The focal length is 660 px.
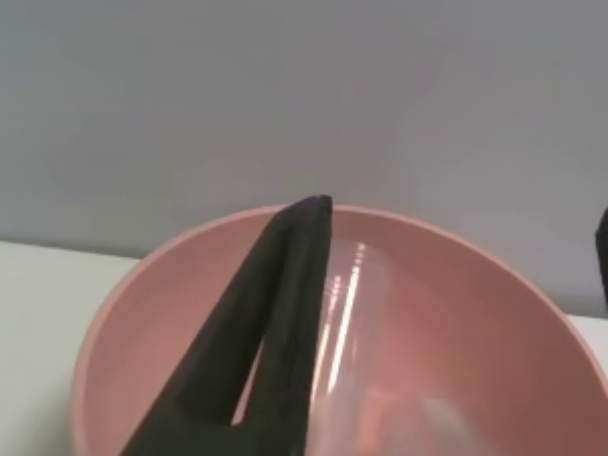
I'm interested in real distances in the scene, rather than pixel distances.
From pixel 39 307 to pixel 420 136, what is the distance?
6.42 inches

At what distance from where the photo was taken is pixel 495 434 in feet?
0.708

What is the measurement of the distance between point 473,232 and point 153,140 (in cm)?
14.0

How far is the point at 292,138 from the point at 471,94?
0.071 meters

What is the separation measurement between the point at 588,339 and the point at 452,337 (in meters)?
0.120

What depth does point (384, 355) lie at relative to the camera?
0.770 ft

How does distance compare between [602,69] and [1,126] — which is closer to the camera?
[602,69]

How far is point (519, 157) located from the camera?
0.266 meters

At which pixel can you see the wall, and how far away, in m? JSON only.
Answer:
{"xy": [434, 63], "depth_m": 0.242}

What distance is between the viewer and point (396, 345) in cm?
23.4

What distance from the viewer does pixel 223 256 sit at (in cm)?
21.6

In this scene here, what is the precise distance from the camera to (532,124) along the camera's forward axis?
0.256 meters

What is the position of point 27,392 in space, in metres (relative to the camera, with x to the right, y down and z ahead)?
(-0.094, 0.057, 0.244)

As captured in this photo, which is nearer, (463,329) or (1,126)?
(463,329)

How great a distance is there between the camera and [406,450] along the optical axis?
221 mm

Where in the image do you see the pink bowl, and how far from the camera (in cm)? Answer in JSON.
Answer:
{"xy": [564, 367], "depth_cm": 19.7}

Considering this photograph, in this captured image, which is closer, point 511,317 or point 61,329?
point 511,317

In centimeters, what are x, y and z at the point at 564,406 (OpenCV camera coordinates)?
(8.1, 5.6, 19.3)

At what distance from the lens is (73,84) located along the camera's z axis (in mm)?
252
